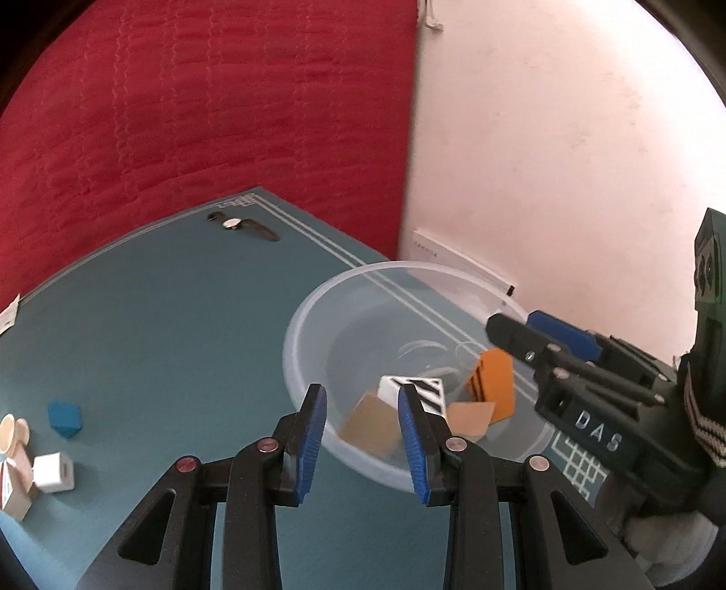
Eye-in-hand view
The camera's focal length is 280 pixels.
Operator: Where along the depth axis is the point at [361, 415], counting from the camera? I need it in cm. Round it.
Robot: 17
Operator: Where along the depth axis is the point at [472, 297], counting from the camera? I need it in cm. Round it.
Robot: 29
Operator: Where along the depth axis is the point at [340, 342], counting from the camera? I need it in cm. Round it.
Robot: 25
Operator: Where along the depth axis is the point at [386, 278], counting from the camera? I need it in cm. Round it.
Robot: 29
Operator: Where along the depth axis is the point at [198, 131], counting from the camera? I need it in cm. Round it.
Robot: 40
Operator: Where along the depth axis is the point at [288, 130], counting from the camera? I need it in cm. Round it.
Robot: 52
